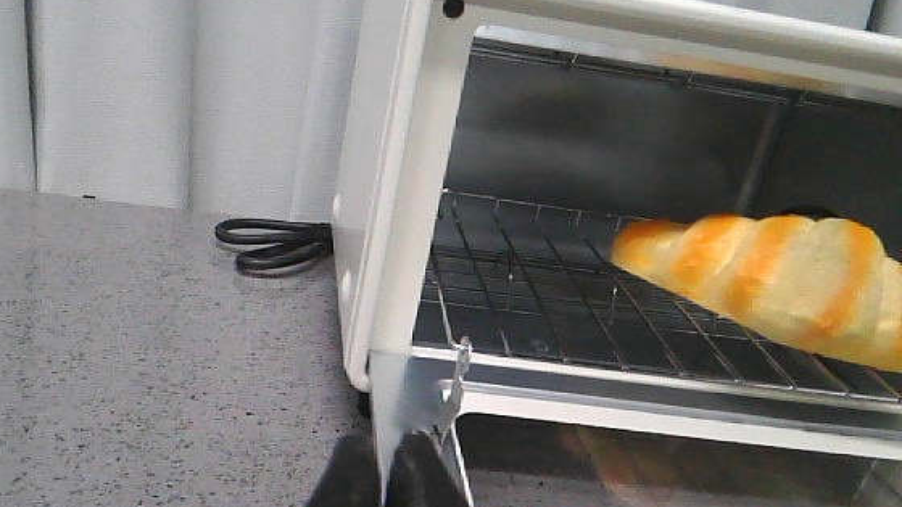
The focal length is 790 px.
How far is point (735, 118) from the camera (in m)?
0.524
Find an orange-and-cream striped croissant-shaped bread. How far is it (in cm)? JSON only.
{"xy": [814, 284], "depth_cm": 32.8}
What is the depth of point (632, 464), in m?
0.373
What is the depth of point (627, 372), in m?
0.369
